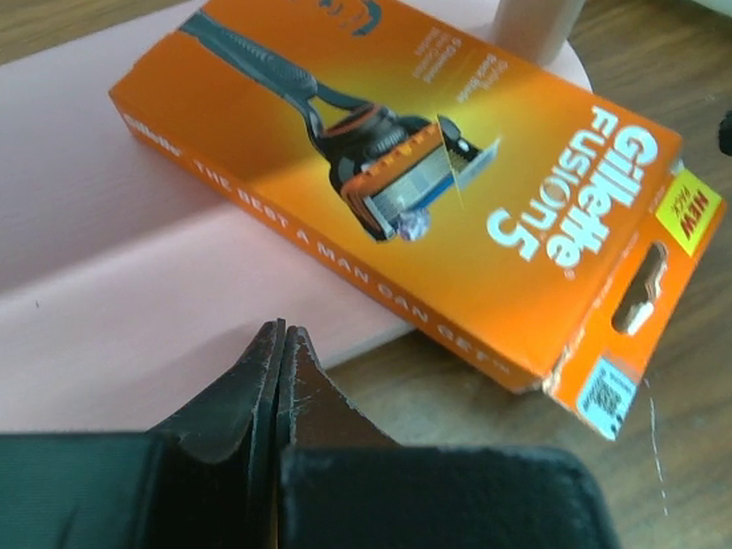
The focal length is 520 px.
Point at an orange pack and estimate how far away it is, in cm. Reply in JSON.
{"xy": [524, 217], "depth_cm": 16.1}
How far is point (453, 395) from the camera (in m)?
0.191
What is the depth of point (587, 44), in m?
0.256
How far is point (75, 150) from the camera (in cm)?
20.9
